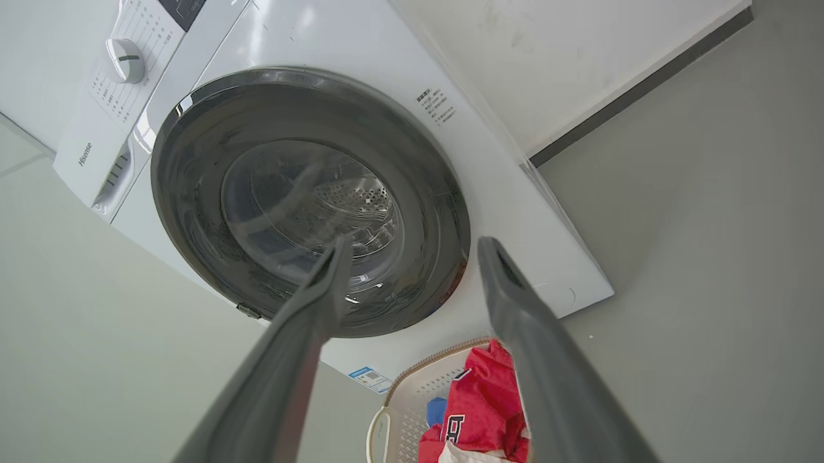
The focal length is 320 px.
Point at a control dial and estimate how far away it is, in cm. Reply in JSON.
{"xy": [124, 66], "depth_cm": 39.2}
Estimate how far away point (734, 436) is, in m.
0.372
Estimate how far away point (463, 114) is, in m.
0.400
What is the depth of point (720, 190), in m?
0.581
